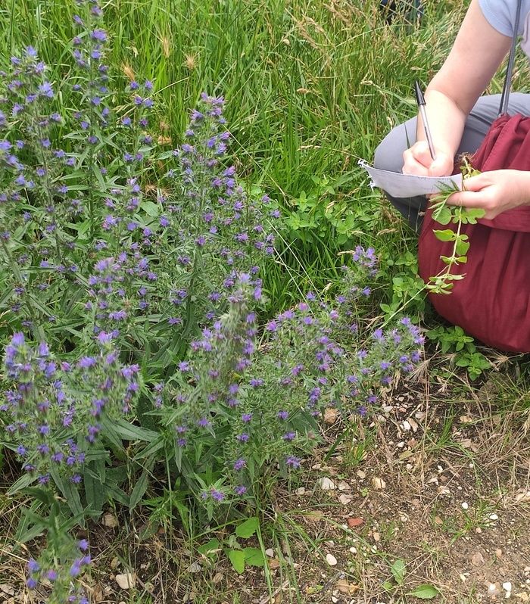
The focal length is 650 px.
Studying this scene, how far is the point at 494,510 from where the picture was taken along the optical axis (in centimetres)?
240

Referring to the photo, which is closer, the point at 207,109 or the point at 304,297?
the point at 207,109

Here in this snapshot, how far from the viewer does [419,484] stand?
2451 mm

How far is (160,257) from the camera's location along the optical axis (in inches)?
80.0

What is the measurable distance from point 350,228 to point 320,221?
0.15 metres

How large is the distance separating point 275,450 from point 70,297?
2.66 feet

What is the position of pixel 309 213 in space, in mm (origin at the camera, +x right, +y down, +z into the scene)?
(203, -407, 2951)

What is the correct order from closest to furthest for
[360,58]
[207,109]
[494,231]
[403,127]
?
1. [207,109]
2. [494,231]
3. [403,127]
4. [360,58]

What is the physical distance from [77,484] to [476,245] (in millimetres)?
1648

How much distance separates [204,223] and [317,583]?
1234 millimetres

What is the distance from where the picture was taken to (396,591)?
2131mm

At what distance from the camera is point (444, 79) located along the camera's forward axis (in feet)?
8.52

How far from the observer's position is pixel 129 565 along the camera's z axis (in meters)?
2.04

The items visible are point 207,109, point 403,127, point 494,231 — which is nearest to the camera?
point 207,109

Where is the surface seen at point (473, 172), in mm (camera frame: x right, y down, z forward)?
(747, -462, 2311)

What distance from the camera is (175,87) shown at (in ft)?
10.0

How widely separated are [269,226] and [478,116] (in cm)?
116

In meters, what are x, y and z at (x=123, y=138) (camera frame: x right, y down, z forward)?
(-0.55, -0.63, 2.51)

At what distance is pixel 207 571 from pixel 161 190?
1473 mm

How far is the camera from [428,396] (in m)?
2.70

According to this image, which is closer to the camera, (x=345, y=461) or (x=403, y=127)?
(x=345, y=461)

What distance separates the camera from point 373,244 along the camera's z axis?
9.62 feet

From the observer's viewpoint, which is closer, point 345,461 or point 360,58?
point 345,461
